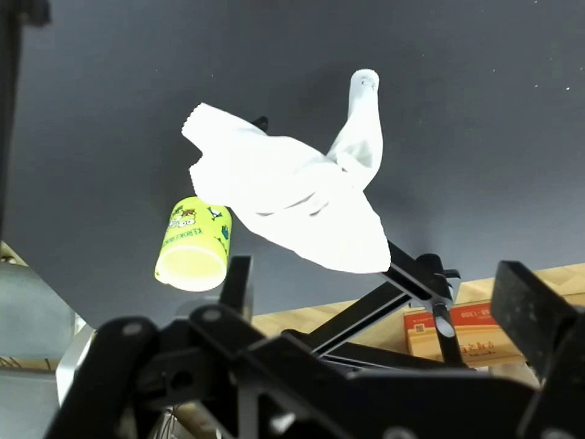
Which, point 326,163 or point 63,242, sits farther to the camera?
point 63,242

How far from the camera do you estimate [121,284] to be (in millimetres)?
745

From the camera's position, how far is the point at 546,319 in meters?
0.13

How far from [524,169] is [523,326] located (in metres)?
0.52

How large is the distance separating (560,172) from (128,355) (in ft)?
2.10

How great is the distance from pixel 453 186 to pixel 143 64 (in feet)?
1.38

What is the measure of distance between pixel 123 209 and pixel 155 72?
22.0 centimetres

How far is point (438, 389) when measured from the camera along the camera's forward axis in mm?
92

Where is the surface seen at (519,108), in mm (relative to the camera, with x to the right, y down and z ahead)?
(268, -131, 529)

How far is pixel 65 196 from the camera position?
24.10 inches

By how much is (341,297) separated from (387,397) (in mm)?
706

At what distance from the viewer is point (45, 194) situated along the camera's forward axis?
0.61 meters

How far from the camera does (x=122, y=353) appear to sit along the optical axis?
0.319ft

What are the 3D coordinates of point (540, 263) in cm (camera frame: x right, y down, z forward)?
(40.2, 7.1, 72.6)

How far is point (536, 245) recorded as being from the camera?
0.69m

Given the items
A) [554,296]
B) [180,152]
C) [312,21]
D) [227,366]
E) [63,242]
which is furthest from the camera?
[63,242]

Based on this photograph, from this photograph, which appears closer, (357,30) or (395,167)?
(357,30)

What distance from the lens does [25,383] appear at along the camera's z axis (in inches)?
55.29

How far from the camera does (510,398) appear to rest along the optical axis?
0.294ft

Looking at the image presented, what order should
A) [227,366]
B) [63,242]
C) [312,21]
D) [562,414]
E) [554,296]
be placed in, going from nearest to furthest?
1. [562,414]
2. [227,366]
3. [554,296]
4. [312,21]
5. [63,242]

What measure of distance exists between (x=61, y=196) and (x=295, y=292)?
15.36 inches

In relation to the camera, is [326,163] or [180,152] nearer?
[326,163]

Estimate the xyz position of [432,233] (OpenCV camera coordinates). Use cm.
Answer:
(21.1, 2.2, 67.3)
